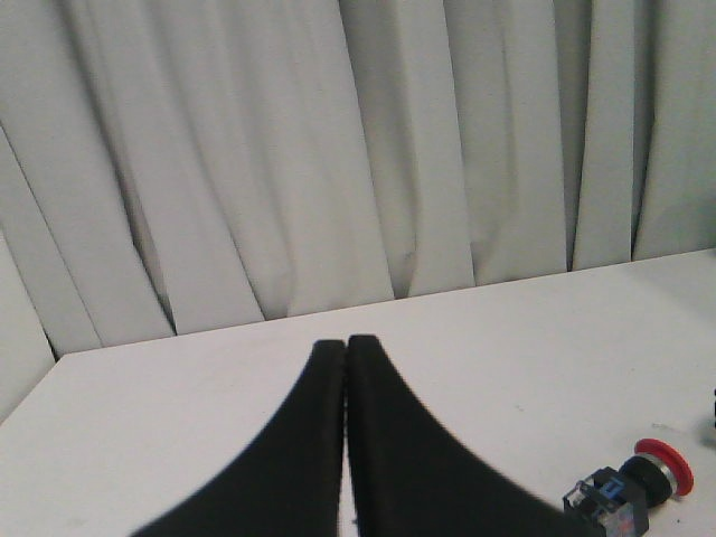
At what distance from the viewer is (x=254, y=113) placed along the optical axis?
58.3 cm

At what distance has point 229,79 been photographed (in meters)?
0.569

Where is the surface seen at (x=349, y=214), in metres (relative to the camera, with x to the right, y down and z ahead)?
(-0.010, -0.034, 0.629)

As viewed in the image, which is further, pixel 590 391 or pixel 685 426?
pixel 590 391

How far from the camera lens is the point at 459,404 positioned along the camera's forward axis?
1.596ft

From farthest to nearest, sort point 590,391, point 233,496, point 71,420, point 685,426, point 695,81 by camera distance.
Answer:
point 695,81
point 71,420
point 590,391
point 685,426
point 233,496

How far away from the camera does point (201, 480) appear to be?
17.34 inches

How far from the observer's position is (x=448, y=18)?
1.869 ft

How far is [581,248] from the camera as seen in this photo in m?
0.687

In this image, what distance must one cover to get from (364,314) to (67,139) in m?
0.377

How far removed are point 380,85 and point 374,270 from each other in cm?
21.3

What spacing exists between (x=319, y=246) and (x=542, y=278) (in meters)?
0.289

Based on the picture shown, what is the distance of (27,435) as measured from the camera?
53.8 centimetres

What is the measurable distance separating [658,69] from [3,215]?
28.82 inches

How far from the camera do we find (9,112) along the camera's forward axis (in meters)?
0.558

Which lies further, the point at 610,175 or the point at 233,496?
the point at 610,175

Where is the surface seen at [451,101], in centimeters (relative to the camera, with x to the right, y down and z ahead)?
(9.9, -15.2, 58.7)

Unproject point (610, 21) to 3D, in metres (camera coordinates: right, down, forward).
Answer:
(0.261, -0.230, 0.574)

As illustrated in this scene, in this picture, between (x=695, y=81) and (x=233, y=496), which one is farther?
(x=695, y=81)

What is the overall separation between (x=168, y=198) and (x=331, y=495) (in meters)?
0.572

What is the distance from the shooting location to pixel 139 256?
0.637 m

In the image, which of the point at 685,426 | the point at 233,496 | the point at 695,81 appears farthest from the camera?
the point at 695,81

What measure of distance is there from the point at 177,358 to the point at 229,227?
0.163m
